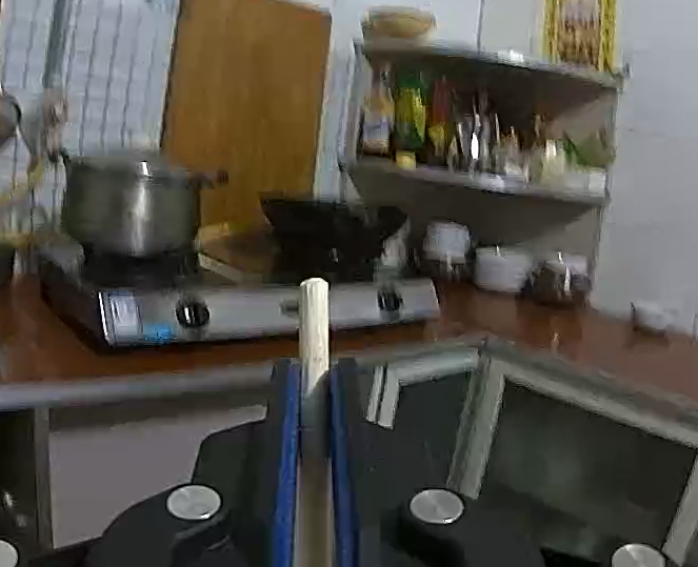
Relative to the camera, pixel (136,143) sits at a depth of 1.336 m.
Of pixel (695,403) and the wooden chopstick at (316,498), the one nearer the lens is the wooden chopstick at (316,498).
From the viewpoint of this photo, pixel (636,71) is 1.617 m away.
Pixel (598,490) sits 1.177 m from the camera.
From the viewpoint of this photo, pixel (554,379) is 1.217 m away.
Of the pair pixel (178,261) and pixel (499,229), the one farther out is pixel (499,229).
